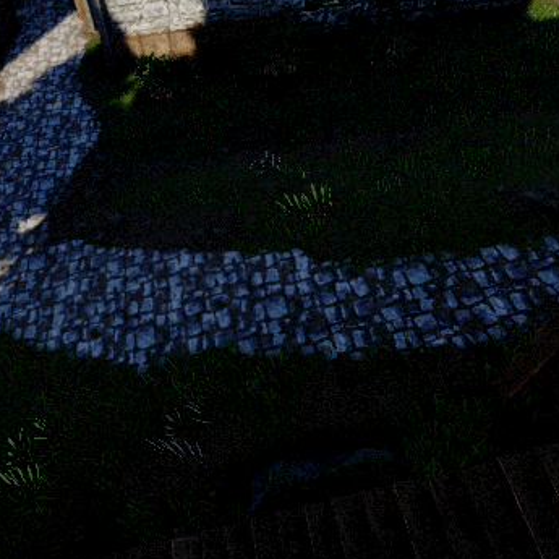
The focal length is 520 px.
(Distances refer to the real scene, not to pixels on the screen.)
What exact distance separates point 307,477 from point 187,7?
14393 mm

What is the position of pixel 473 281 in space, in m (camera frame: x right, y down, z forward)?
(3.53, -0.06, 10.46)

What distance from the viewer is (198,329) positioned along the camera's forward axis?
10.8 m

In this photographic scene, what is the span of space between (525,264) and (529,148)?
477 centimetres

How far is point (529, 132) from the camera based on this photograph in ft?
45.3

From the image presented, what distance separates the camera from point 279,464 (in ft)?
28.7

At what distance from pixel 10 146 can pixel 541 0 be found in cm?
1907

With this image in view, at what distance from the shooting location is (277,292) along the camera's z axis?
435 inches

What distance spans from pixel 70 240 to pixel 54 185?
2.24 m

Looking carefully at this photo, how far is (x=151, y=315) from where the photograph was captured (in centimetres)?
1118

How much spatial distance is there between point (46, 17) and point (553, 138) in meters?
18.1

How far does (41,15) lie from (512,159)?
58.4 ft

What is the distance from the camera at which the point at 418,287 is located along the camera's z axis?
1058cm

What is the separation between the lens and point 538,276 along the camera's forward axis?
33.8 feet

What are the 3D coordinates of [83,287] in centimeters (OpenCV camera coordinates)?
(-465, 18, 1182)

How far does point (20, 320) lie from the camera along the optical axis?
455 inches

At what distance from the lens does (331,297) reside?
425 inches

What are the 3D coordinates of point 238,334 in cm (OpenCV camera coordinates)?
(-88, 105, 1066)
